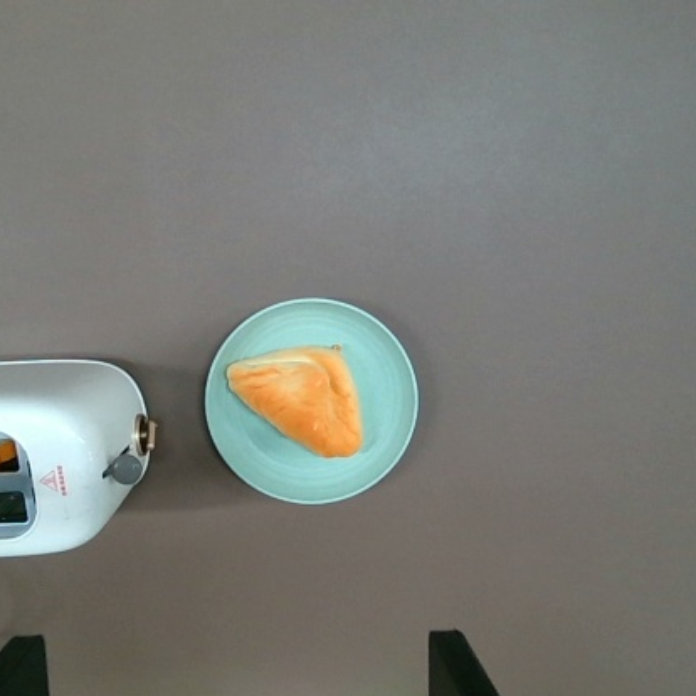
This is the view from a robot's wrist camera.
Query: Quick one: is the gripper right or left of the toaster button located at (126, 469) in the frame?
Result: right
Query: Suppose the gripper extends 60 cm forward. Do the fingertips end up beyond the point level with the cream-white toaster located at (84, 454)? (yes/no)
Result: yes
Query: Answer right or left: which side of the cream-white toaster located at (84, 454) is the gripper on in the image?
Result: right
